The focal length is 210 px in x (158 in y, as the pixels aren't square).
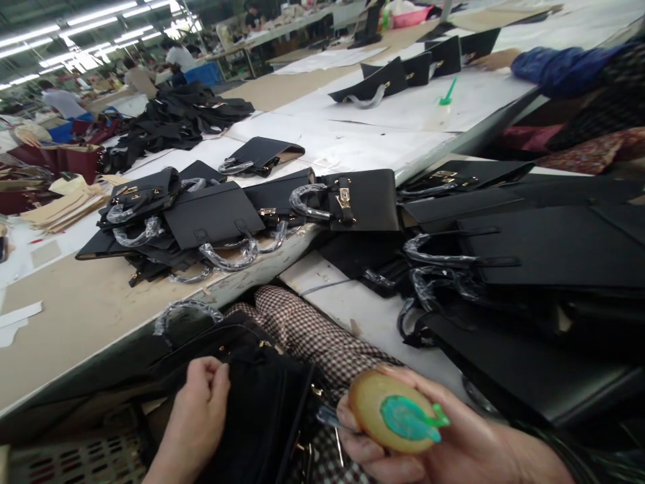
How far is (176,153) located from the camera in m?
0.83

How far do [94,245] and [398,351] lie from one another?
0.71 meters

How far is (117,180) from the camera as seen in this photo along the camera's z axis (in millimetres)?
696

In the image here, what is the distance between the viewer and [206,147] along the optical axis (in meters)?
0.84

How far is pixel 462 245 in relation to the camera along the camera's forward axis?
454mm

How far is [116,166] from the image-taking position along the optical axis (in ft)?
2.56

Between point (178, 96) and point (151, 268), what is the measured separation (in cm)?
125.6

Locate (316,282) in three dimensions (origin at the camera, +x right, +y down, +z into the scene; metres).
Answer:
(-0.020, 0.133, 0.540)

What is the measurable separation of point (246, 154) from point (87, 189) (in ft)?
2.25

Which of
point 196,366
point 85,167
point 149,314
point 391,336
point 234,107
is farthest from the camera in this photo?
point 234,107

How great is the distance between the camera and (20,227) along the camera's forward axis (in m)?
0.49

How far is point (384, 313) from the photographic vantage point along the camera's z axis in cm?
50.2

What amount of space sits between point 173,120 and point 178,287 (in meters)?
1.21

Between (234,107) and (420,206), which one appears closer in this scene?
(420,206)

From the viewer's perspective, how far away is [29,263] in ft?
1.46

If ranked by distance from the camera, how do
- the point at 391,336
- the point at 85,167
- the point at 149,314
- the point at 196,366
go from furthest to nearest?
the point at 85,167 → the point at 391,336 → the point at 149,314 → the point at 196,366

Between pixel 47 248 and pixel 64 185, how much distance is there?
15.12 inches

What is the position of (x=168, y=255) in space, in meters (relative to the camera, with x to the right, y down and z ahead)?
(-0.318, 0.038, 0.368)

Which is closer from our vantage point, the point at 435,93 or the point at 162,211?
the point at 162,211

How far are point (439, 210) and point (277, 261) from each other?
36.9cm

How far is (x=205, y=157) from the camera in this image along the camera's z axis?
0.73m

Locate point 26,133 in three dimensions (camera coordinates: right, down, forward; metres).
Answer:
(-1.661, -0.826, 0.778)
